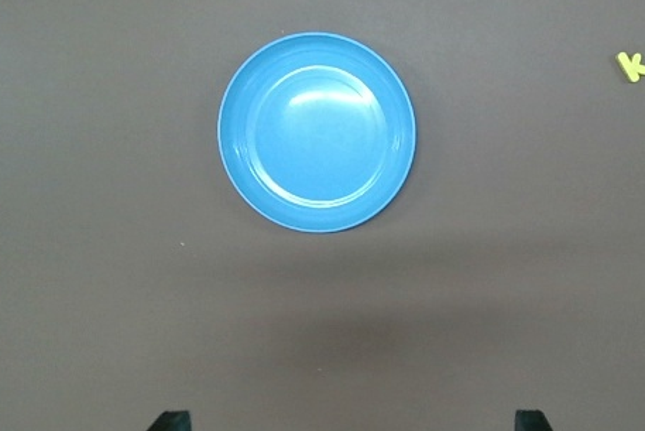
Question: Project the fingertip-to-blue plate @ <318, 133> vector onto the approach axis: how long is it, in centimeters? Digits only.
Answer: 41.1

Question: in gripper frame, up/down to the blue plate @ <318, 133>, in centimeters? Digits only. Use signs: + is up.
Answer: +11.1

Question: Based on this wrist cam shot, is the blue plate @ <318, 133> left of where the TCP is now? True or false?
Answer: true

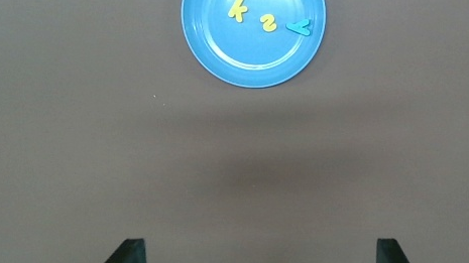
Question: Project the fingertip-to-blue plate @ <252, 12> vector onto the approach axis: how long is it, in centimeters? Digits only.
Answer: 40.3

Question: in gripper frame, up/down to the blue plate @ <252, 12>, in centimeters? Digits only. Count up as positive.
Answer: +15.0

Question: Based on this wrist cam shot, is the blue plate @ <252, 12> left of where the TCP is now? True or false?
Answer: true

